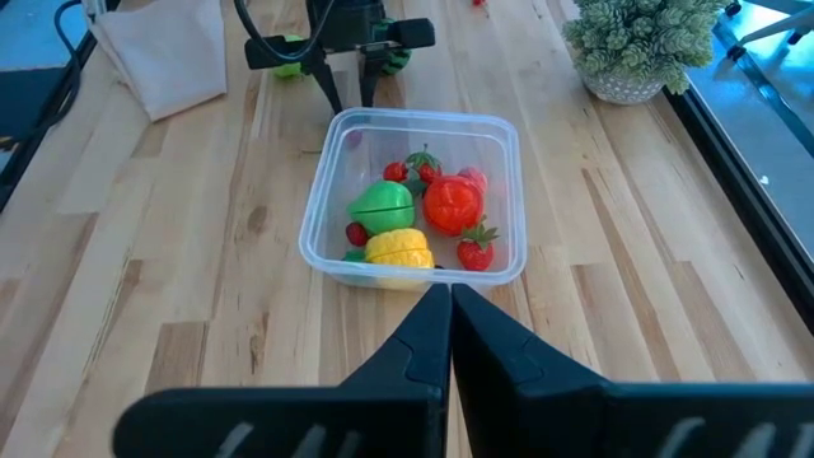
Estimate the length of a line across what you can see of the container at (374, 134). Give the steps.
Physical size ≈ 17.5 cm
Endpoints: (311, 193), (523, 207)
Apparent size = √((523 − 311)² + (207 − 193)²) = 212 px
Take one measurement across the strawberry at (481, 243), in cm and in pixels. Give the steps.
Physical size ≈ 2.7 cm
Endpoints: (462, 240), (492, 246)
Apparent size = √((492 − 462)² + (246 − 240)²) = 31 px
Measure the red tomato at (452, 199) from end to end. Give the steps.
Physical size ≈ 5.3 cm
Endpoints: (452, 176), (452, 235)
Apparent size = 235 − 176 = 59 px
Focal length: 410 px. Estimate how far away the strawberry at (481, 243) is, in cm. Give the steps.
Distance = focal length × physical size / apparent size = 410 × 2.7 / 31 = 35.7 cm
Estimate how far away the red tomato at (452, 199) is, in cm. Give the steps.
Distance = focal length × physical size / apparent size = 410 × 5.3 / 59 = 36.8 cm
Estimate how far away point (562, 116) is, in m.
0.48
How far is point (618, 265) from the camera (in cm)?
37.3
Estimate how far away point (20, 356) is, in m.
0.32
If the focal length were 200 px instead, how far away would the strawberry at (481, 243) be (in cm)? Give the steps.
Distance = focal length × physical size / apparent size = 200 × 2.7 / 31 = 17.4 cm
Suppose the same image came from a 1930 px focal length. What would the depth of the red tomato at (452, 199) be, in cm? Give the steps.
Distance = focal length × physical size / apparent size = 1930 × 5.3 / 59 = 173.4 cm
